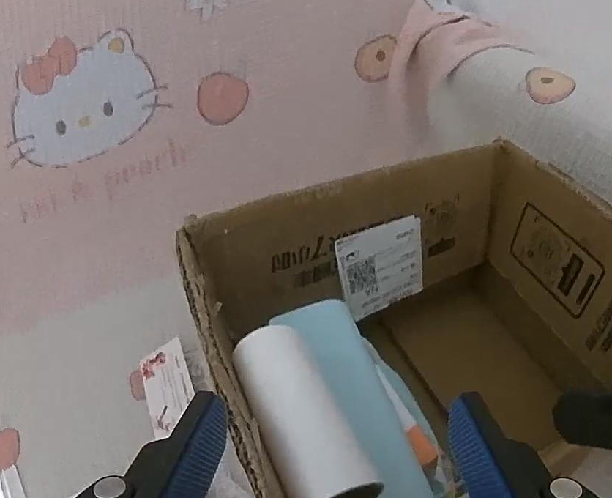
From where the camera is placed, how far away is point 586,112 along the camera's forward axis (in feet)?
1.123

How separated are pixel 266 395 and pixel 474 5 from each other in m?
0.571

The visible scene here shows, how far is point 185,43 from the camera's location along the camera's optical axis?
1.542ft

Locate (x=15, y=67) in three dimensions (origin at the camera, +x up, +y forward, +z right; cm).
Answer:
(20.4, 39.2, -32.3)

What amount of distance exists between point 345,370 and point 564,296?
0.690ft

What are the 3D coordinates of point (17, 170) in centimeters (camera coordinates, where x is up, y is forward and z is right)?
(9.6, 43.8, -33.3)

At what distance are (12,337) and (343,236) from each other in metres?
0.426

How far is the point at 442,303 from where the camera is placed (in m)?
0.459

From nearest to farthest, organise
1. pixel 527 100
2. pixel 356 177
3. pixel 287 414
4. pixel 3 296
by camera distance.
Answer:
1. pixel 287 414
2. pixel 356 177
3. pixel 527 100
4. pixel 3 296

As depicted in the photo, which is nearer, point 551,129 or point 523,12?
point 551,129

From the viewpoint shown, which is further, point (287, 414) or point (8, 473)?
point (8, 473)

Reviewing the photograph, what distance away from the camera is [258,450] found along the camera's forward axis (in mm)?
173

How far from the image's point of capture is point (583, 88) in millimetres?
358

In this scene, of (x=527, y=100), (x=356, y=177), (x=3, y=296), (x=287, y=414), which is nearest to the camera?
(x=287, y=414)

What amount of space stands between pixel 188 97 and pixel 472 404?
48.8 cm

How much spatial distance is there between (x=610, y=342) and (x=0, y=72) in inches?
25.34

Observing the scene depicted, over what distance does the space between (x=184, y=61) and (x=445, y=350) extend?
426 millimetres

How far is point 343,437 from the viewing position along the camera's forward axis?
186 mm

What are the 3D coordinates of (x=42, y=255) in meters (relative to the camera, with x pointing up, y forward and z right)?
(-0.002, 0.477, -0.318)

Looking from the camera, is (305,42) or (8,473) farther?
(305,42)

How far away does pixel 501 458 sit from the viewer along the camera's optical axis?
0.262 ft

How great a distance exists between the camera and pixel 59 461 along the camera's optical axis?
1.140 feet

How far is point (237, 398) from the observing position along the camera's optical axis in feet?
0.647
